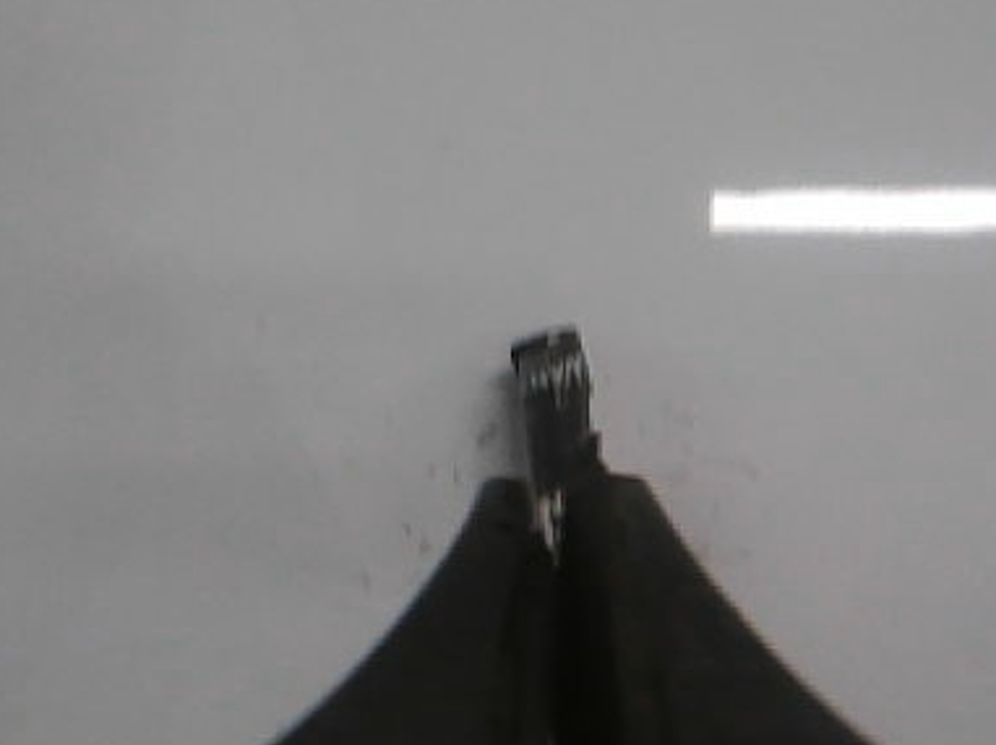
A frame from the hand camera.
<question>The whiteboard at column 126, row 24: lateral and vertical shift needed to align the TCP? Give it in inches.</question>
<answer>Left: 5.0 inches and up: 0.4 inches.</answer>
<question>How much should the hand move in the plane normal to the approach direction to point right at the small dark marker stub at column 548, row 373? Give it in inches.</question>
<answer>Left: 0.1 inches and down: 3.3 inches.</answer>
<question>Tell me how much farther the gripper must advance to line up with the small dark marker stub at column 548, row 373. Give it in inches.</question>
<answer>9.6 inches.</answer>
